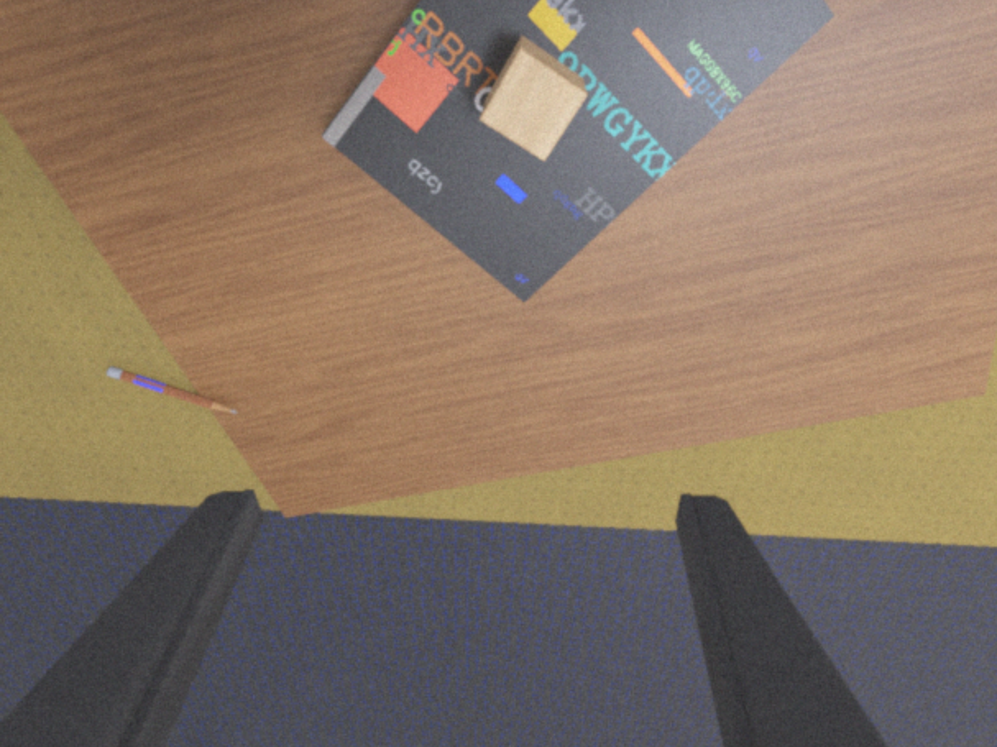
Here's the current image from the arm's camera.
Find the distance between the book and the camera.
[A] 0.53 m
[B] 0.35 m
B
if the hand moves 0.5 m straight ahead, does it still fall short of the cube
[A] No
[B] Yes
A
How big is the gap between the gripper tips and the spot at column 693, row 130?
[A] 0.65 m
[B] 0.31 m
B
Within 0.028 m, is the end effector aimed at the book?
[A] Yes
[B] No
B
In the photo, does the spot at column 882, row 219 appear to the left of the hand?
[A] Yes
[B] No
B
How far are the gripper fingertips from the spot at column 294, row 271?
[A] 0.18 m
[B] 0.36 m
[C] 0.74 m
B
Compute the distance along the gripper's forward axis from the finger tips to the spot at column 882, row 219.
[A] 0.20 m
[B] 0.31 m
B
